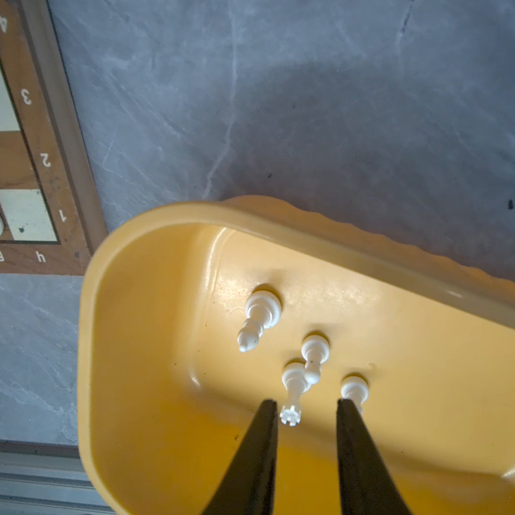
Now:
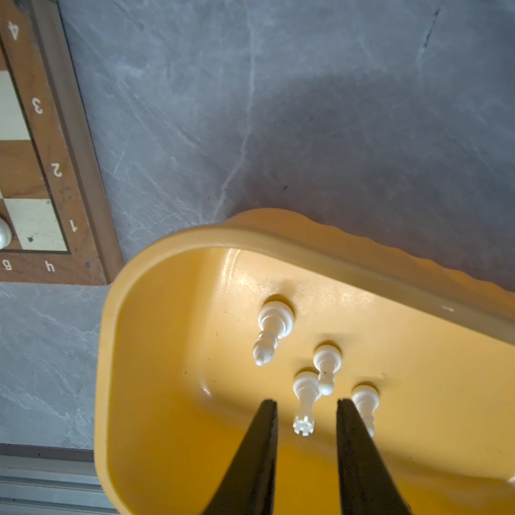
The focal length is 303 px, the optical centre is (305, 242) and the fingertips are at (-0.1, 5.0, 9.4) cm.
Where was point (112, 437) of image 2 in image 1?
[96, 430]
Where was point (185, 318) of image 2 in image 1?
[172, 307]
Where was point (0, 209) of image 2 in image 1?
out of view
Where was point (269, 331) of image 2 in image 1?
[255, 319]
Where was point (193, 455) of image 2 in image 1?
[182, 448]
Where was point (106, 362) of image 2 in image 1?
[86, 348]
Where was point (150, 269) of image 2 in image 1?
[129, 245]
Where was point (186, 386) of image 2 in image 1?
[176, 378]
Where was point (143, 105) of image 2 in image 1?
[130, 96]
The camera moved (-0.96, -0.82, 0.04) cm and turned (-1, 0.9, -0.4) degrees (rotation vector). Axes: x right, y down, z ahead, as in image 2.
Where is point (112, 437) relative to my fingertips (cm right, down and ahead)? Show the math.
Match in image 1: (96, 430)
Lens distortion: small
Without the rotation = (96, 430) rotated by (1, -0.9, 0.4) degrees = (90, 423)
Parallax in x = 90 - 112 = -22 px
Pixels from centre = 90 - 305 = -215 px
Depth = (focal length · move right - pixels from centre · move ahead) / parallax = (303 · (-0.96) - (-215) · 0.04) / (-22) = (-290.88 - (-8.6)) / (-22) = -282.28 / (-22) = 12.8 cm
Right of the camera ≈ -8.2 cm
Down from the camera ≈ 7.7 cm
From the fingertips = (right, down, depth) - fingertips = (-8.2, 7.7, 12.8) - (-0.1, 5.0, 9.4) = (-8.1, 2.7, 3.4) cm
If I closed now, would that point be between the fingertips? no
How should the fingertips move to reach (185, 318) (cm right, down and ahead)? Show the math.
Match in image 1: (172, 307)
Lens distortion: small
Without the rotation = (172, 307) rotated by (1, -0.9, 0.4) degrees = (166, 301)
Parallax in x = 166 - 185 = -19 px
Pixels from centre = 166 - 305 = -139 px
Depth = (focal length · move right - pixels from centre · move ahead) / parallax = (303 · (-0.96) - (-139) · 0.04) / (-19) = (-290.88 - (-5.56)) / (-19) = -285.32 / (-19) = 15.0 cm
Right of the camera ≈ -6.0 cm
Down from the camera ≈ 3.5 cm
From the fingertips = (right, down, depth) - fingertips = (-6.0, 3.5, 15.0) - (-0.1, 5.0, 9.4) = (-5.9, -1.5, 5.6) cm
If I closed now, would that point be between the fingertips? no
